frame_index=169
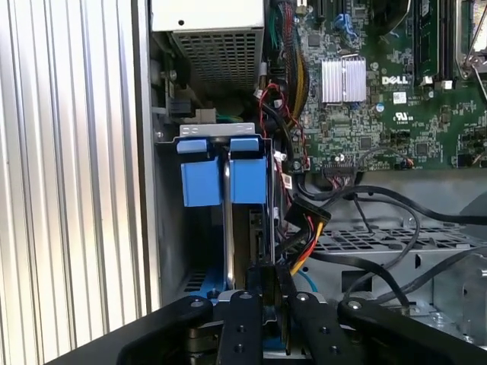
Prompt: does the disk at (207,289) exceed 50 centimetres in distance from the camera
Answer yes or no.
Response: No

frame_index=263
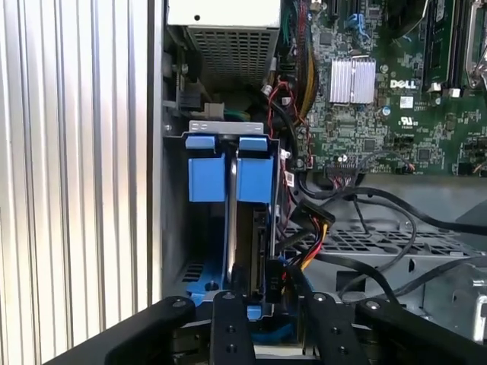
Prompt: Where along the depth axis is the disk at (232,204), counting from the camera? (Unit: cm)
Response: I'd estimate 19.0 centimetres.

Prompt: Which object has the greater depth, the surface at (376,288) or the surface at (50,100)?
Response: That would be the surface at (50,100).

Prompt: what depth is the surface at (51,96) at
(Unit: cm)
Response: Somewhere near 32.9 centimetres.

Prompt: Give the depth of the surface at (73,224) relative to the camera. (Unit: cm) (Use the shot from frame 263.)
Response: The depth is 34.0 centimetres.

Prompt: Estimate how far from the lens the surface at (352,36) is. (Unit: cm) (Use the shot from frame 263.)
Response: About 30.3 centimetres.

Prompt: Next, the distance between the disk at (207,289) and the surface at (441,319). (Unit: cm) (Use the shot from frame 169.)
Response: It comes to 17.3 centimetres.

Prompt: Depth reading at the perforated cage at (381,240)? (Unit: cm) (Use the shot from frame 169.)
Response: It's 27.5 centimetres away.

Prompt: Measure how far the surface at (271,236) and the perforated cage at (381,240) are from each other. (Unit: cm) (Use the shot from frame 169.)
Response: Roughly 14.1 centimetres.

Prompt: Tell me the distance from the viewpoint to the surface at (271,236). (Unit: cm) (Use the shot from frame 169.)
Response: 18.8 centimetres from the camera.

